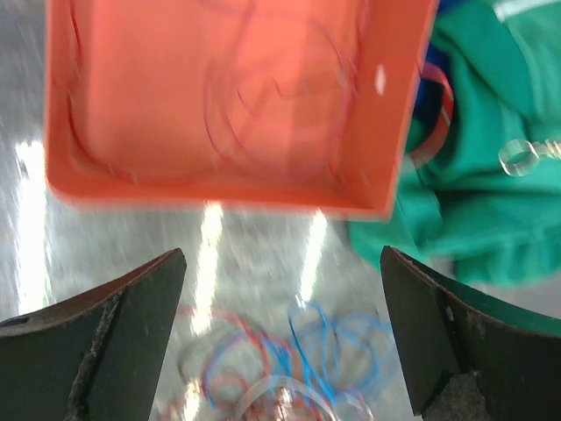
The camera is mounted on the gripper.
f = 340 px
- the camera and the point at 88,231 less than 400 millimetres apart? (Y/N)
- Y
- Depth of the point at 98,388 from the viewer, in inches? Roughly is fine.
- 3 inches
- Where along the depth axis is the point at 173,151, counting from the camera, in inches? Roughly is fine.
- 9 inches
